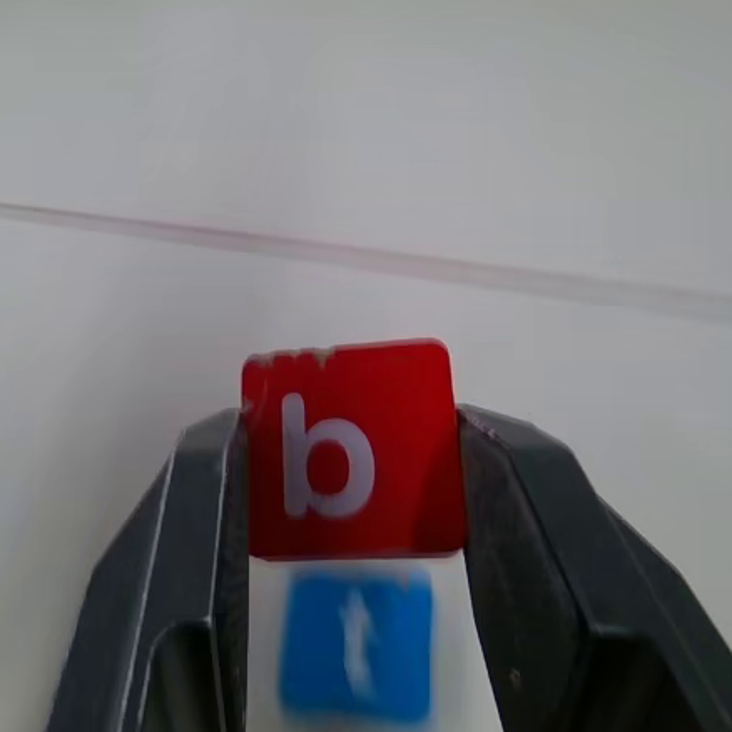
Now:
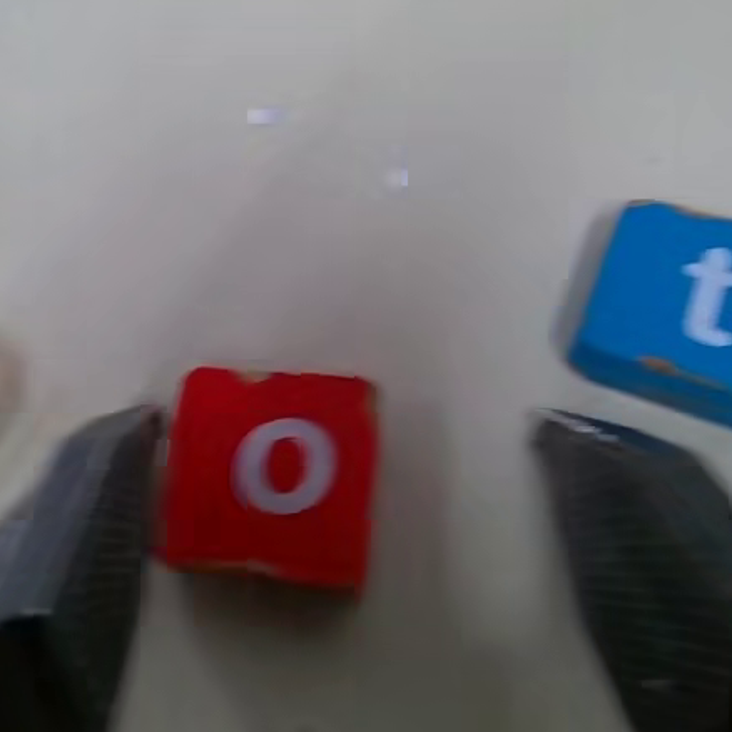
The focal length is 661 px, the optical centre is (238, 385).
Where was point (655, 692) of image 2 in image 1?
on the gripper
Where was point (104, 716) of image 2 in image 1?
on the gripper
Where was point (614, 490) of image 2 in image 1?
on the gripper
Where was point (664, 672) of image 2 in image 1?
on the gripper
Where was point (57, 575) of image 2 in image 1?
on the gripper
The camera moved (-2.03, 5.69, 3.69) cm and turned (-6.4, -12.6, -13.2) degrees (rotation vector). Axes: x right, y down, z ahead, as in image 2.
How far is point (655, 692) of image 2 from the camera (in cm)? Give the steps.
Match in image 1: it moves with the camera, so can't triangulate
Depth: about 6.8 cm
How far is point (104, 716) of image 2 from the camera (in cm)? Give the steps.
Match in image 1: it moves with the camera, so can't triangulate
Depth: about 7.0 cm
